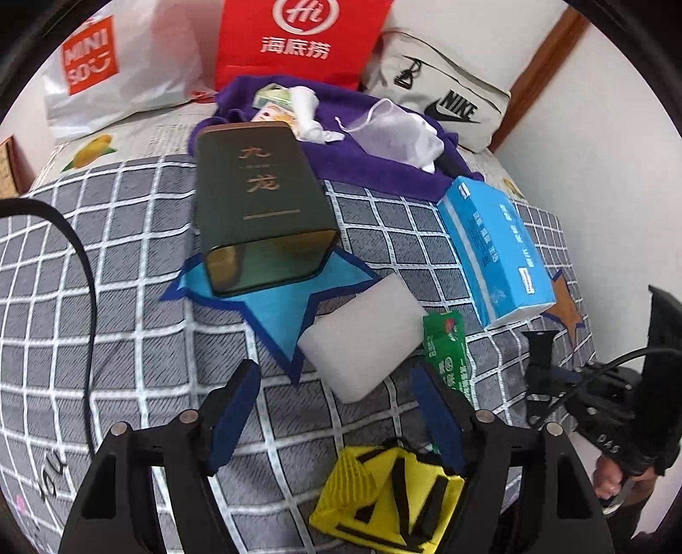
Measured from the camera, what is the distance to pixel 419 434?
165 millimetres

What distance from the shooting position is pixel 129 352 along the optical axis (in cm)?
12.8

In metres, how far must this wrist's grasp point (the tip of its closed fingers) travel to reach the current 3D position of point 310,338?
0.023

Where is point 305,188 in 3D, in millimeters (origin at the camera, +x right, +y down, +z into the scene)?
(-19, -65, 149)

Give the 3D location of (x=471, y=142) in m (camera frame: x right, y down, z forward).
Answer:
(0.282, -0.320, 0.426)

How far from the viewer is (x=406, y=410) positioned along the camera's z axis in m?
0.168

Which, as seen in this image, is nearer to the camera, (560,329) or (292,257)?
(292,257)

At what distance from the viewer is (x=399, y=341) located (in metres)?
0.159

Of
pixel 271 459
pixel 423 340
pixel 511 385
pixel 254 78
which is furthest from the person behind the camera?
pixel 254 78

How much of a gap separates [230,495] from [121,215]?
0.224m

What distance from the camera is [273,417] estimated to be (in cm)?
14.2

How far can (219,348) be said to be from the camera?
0.499 ft

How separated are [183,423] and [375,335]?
11.6 centimetres

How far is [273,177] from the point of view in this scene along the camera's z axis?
0.476ft

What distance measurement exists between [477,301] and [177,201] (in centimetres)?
29.4

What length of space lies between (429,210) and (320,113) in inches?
8.14

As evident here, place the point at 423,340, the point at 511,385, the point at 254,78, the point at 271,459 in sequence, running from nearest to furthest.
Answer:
1. the point at 271,459
2. the point at 423,340
3. the point at 511,385
4. the point at 254,78

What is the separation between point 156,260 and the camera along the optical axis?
0.523 feet

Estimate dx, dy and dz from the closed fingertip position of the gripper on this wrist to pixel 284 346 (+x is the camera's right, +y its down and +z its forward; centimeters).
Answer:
(-3.3, -0.2, 3.6)

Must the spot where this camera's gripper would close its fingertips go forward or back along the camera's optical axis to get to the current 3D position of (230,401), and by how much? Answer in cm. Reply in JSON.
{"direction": "back", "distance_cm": 4.8}

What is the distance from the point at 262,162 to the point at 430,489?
0.248m

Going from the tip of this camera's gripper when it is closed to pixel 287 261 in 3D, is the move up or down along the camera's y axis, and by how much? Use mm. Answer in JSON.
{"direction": "up", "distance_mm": 56}

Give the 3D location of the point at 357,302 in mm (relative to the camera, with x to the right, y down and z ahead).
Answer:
(13, 4, 160)

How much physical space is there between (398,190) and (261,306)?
7.57 inches

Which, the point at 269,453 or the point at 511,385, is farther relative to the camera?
the point at 511,385

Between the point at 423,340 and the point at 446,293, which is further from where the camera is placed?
the point at 446,293

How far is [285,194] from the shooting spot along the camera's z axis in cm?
14.2
